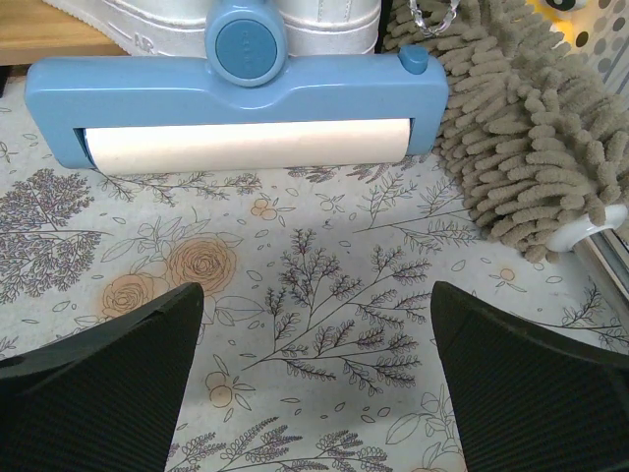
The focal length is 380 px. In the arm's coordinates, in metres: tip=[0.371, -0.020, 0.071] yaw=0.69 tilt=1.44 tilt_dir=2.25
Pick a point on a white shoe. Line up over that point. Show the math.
White shoe: pixel (144, 27)
Spot straight below the gripper: (308, 340)
Error right in the image ≈ -0.098 m
Error up in the image ≈ 0.152 m
Image right, in the arm's axes = (cos(yaw), sin(yaw)) = (cos(0.69), sin(0.69)) = (0.771, 0.637)
Image up, in the arm's axes = (-sin(yaw), cos(yaw)) = (-0.637, 0.771)
Move = error right × image right + error up × image up = -0.098 × (0.771, 0.637) + 0.152 × (-0.637, 0.771) = (-0.172, 0.055) m
Target = tip + move = (0.371, -0.020) + (-0.172, 0.055) = (0.199, 0.035) m
Length of the move = √((-0.172)² + 0.055²) = 0.181 m
Lined up to begin with (within 0.02 m)? 0.181 ≥ 0.02, so no
